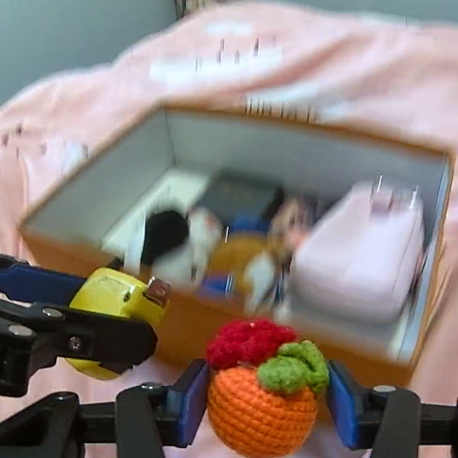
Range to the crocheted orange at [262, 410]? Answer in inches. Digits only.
4.8

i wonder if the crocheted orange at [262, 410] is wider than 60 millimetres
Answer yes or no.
No

